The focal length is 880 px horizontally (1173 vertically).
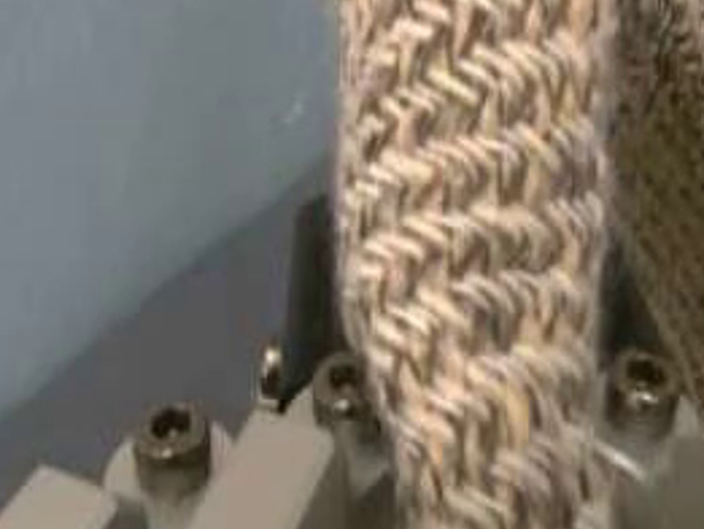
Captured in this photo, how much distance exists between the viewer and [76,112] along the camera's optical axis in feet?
2.021

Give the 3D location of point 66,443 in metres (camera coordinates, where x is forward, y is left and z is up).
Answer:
(0.616, 0.199, -0.093)

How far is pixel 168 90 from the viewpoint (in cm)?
65.3

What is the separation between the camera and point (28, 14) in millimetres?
572

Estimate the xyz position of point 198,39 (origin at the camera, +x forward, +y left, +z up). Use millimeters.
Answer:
(650, 115, 127)

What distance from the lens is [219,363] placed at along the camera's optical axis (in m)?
0.638

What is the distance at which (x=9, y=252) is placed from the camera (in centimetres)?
62.8

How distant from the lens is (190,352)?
0.651m

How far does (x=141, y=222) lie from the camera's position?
68.2 centimetres

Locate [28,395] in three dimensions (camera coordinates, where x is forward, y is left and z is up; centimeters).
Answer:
(67.2, 24.7, -7.4)

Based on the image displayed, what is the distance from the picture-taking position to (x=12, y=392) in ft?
2.191

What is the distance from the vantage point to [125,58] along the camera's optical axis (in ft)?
2.045
